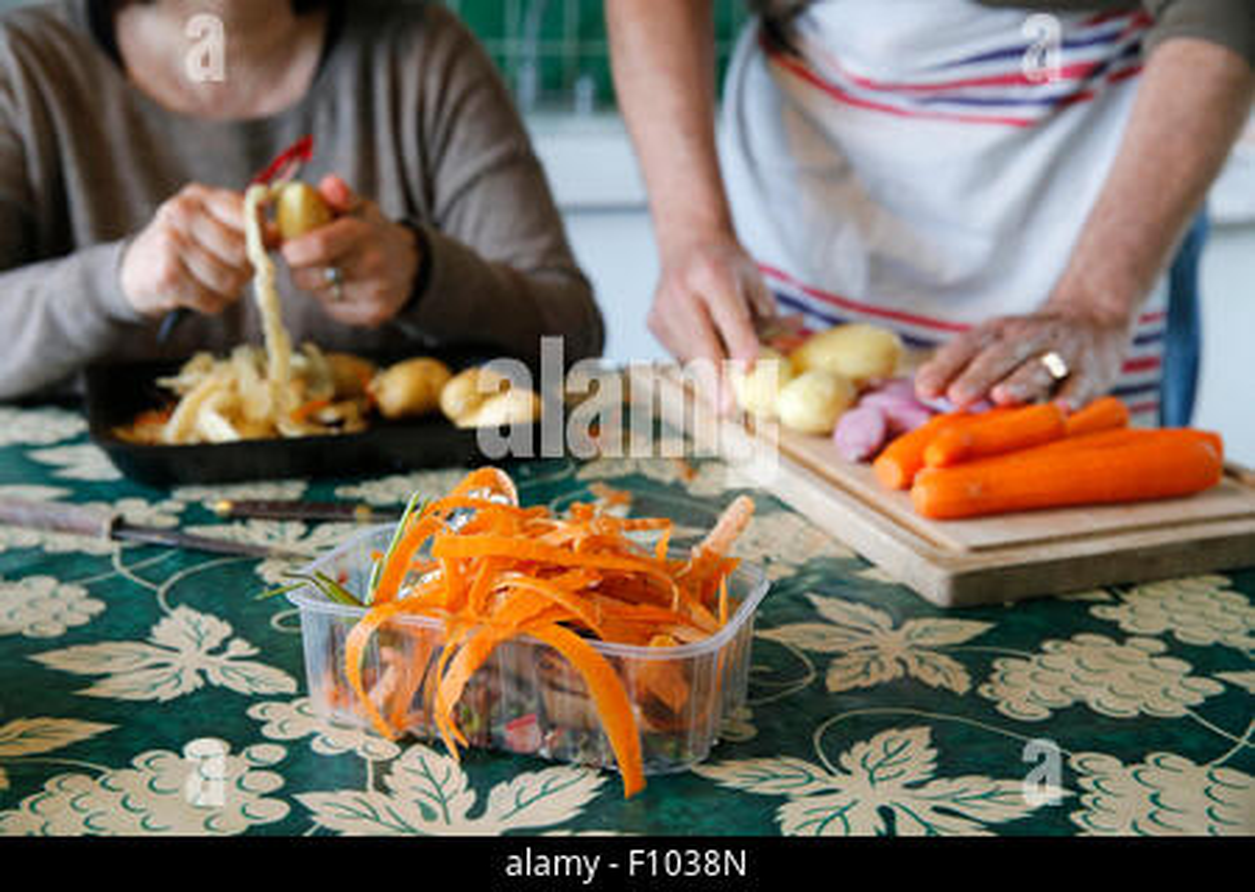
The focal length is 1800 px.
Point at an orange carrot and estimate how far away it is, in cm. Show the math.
Location: (1075, 475)
Opposite edges: (913, 497), (1222, 458)
Span in pixels = √((1222 - 913)² + (497 - 458)²) = 311 px
Actual span ≈ 16.7 cm
Distance = focal length × actual span / span in pixels = 1800 × 16.7 / 311 = 96.7 cm
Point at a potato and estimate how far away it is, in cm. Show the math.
Location: (852, 352)
Opposite edges: (790, 355), (902, 352)
Span in pixels = √((902 - 790)² + (355 - 352)²) = 112 px
Actual span ≈ 7.0 cm
Distance = focal length × actual span / span in pixels = 1800 × 7.0 / 112 = 112.5 cm
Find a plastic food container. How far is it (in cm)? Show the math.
Location: (528, 678)
Opposite edges: (305, 650), (740, 701)
Span in pixels = √((740 - 305)² + (701 - 650)²) = 438 px
Actual span ≈ 17.9 cm
Distance = focal length × actual span / span in pixels = 1800 × 17.9 / 438 = 73.6 cm
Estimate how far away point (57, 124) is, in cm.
122.7
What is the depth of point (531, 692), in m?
0.734
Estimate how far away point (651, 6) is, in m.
1.218
